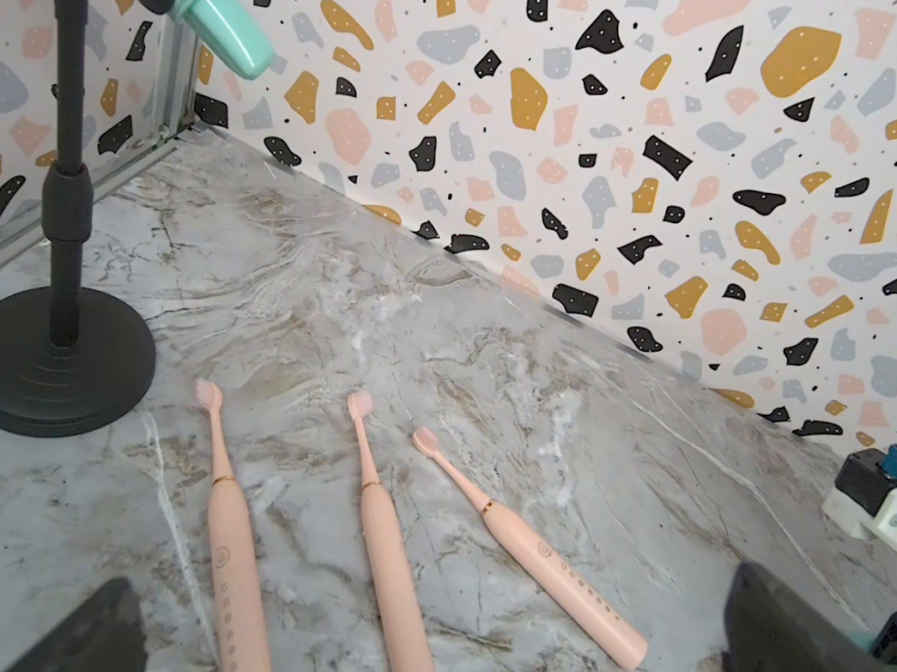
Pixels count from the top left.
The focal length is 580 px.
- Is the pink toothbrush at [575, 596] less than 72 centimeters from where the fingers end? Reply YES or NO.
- YES.
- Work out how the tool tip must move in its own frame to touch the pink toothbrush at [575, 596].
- Right: 10.5 centimeters, down: 27.9 centimeters, forward: 20.2 centimeters.
